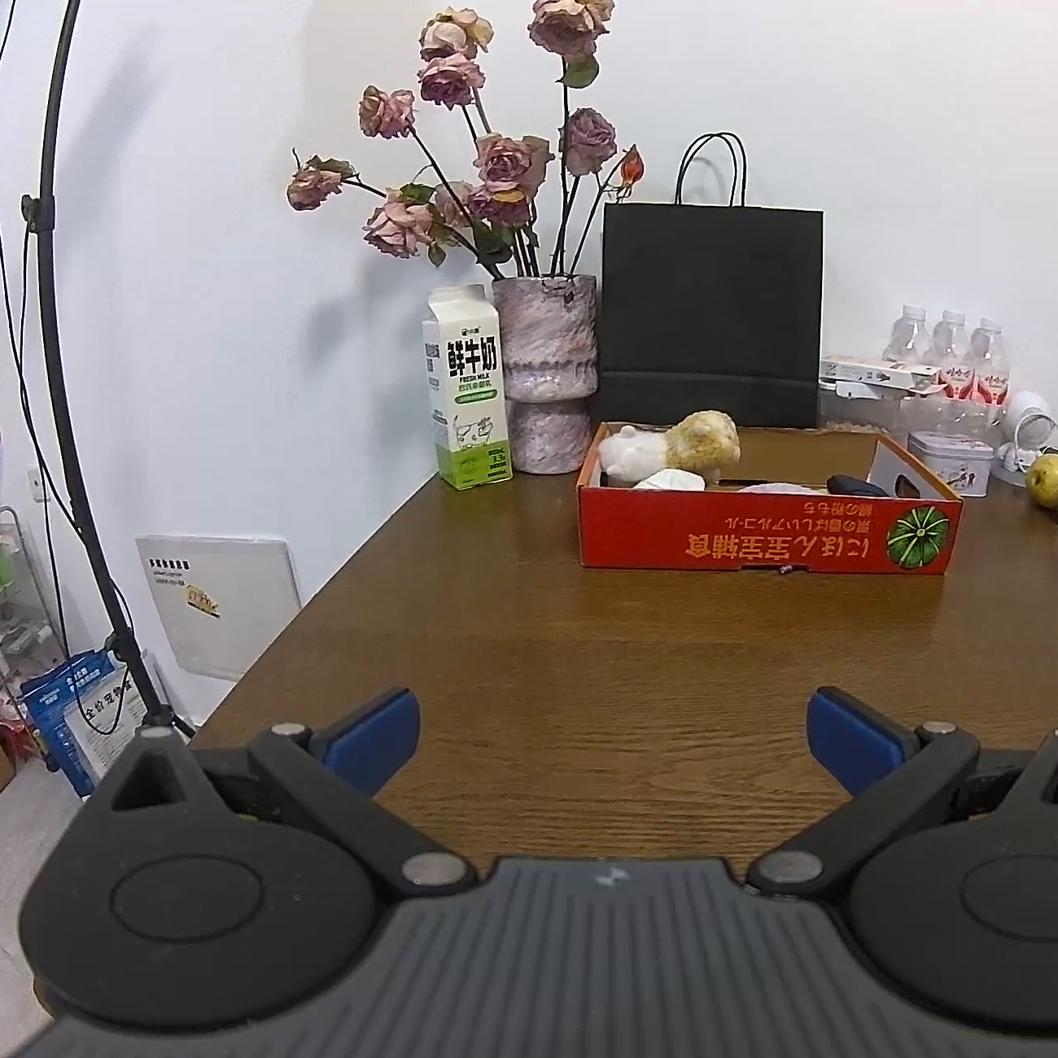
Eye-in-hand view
Prompt: Move the black bag at column 709, row 317, not the camera: which way, horizontally, gets it centred in the image?
Response: left

Prompt: When the milk carton at column 465, row 380 is moved to the black bag at column 709, row 317, does it go right or left in the photo?
Response: right

Prompt: Which horizontal direction in the frame leads the red cardboard box at column 723, row 526 to the furry vase at column 546, row 317?
Response: left

